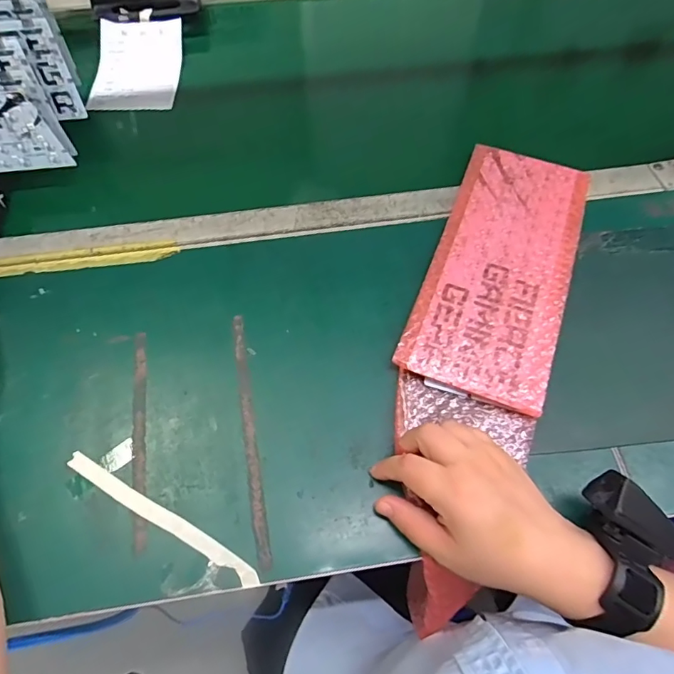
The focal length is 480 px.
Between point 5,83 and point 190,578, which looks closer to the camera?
point 190,578

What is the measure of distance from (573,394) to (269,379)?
14.99 inches

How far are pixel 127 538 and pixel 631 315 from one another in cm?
49.4

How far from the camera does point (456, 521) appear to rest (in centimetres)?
30.7

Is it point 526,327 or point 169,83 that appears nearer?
point 526,327

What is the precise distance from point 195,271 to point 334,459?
0.217 m

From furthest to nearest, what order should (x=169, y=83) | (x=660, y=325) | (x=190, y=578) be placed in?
(x=169, y=83), (x=660, y=325), (x=190, y=578)

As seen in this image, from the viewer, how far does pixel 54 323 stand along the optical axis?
429 mm

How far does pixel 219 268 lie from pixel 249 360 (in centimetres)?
10.0

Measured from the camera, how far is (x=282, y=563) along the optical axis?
34.2cm

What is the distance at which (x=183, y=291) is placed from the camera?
440mm

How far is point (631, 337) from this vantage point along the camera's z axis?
0.491 metres

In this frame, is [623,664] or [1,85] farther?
[1,85]

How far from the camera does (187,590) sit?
0.331 metres

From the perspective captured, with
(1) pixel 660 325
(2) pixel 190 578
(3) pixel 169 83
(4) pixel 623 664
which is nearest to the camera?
(4) pixel 623 664

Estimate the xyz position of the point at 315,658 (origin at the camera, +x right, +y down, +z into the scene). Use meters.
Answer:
(-0.020, 0.314, 0.469)

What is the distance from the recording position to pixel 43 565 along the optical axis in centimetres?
33.8

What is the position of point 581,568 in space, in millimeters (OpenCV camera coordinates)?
(151, 143, 297)

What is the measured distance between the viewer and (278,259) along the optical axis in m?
0.459

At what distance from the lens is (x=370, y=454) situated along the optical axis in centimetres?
37.4

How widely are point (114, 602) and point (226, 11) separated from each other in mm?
823

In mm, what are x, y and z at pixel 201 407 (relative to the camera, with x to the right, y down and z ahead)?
(-110, 57, 392)

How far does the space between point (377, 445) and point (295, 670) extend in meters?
0.271
